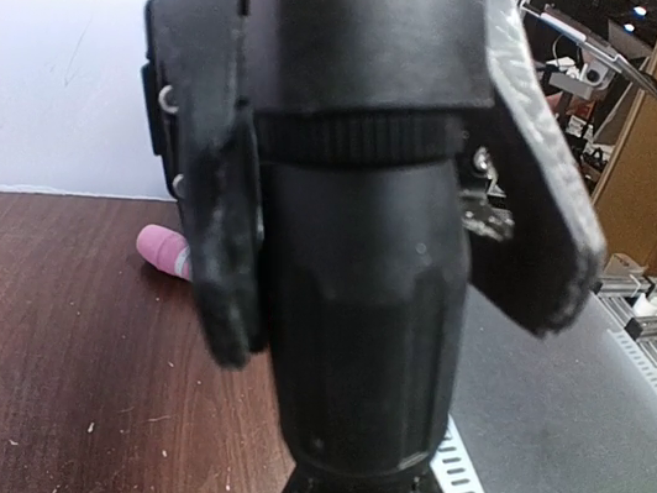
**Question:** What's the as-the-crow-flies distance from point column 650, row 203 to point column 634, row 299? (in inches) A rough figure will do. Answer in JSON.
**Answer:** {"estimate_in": 87}

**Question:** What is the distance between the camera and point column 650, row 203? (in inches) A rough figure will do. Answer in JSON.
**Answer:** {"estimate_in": 84}

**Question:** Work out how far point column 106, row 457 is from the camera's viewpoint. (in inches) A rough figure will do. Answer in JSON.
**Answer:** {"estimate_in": 10}

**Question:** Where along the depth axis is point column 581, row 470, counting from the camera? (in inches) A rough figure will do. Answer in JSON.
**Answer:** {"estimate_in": 12}

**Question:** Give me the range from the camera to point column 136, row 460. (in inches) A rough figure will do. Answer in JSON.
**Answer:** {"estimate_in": 10}

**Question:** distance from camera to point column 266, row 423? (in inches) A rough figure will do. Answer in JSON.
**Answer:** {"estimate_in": 12}

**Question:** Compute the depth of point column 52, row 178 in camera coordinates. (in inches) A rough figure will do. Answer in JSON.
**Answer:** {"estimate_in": 23}

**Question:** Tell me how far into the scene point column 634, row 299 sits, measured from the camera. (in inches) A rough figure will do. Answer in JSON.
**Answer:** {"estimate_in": 24}

